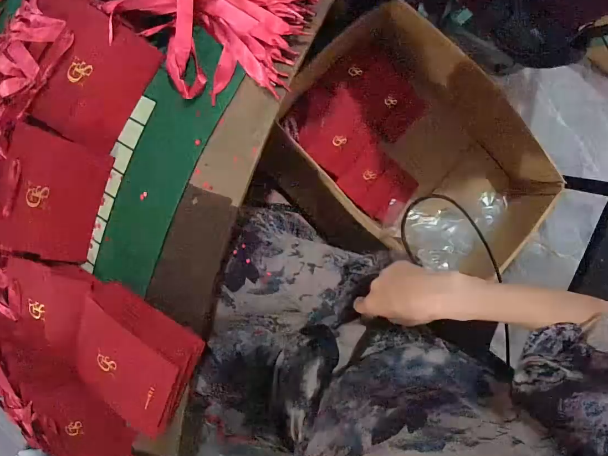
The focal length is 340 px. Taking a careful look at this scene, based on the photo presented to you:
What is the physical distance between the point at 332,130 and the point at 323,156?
6.3 centimetres

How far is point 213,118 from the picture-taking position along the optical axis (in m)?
0.356

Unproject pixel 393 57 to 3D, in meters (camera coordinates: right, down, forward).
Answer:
(0.200, -0.414, 0.732)

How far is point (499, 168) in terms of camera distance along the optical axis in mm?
795

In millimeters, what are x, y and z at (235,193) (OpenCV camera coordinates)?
(-76, -37, 369)

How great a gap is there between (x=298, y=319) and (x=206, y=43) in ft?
1.264

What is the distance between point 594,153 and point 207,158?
116.5 centimetres

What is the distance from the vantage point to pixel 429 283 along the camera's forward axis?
0.322 metres

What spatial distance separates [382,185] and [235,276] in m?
0.489

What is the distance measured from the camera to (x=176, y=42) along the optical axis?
0.324 m

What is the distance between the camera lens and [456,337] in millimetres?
525

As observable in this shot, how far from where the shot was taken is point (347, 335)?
0.465 meters

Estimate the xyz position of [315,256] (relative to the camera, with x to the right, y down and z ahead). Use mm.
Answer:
(17, 41, 494)

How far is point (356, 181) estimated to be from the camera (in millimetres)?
796

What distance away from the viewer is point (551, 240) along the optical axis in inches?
33.07

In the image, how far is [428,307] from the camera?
323mm

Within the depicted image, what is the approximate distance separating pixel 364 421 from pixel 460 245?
0.610 metres

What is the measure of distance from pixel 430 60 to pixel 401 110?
15.3cm
